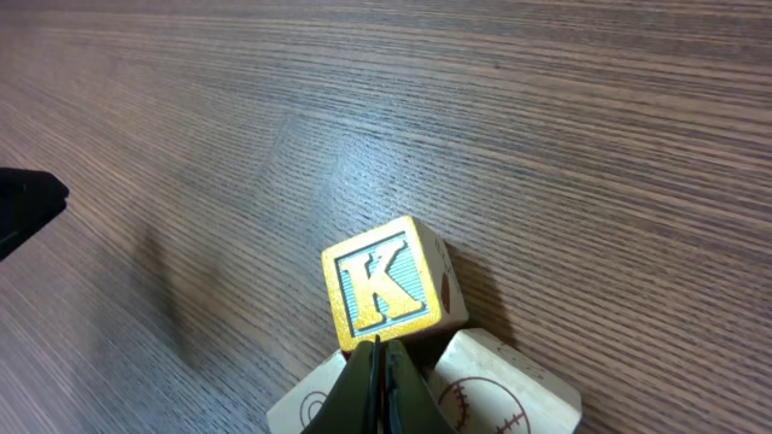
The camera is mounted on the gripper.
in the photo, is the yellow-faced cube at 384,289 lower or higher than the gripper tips The yellow-faced cube at 384,289 is higher in the photo.
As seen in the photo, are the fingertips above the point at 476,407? Yes.
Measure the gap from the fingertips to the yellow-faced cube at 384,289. Estimated at 17 millimetres.
